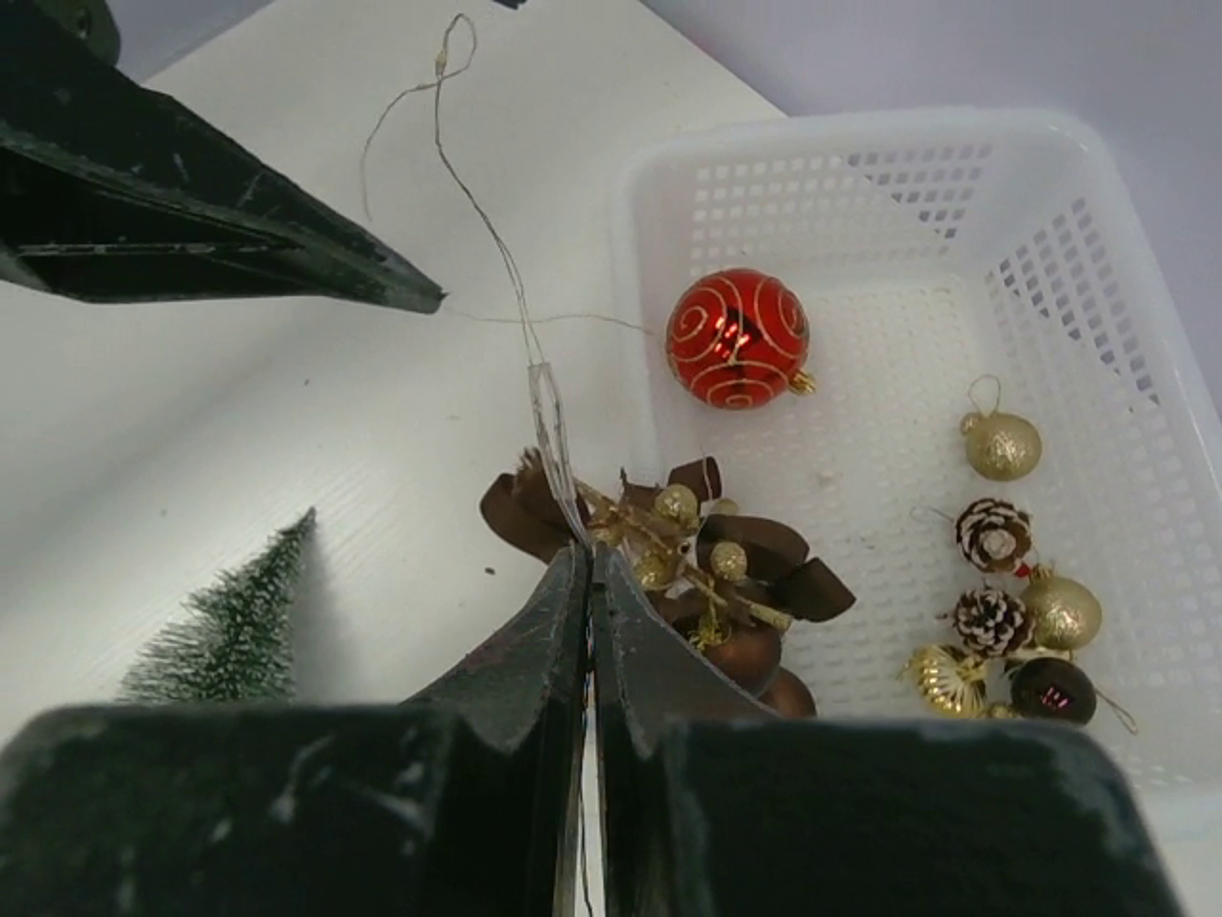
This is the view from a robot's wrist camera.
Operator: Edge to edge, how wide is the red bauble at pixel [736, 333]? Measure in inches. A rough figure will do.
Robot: Roughly 3 in.
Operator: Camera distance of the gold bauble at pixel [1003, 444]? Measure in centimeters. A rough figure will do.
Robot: Depth: 41 cm.
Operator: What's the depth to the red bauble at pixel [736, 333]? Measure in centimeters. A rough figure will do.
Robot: Estimated at 39 cm.
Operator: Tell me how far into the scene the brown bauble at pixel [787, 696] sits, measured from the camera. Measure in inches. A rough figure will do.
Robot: Its depth is about 14 in.
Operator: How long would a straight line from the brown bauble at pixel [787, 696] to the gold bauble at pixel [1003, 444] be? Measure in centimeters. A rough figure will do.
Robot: Around 19 cm, point to point.
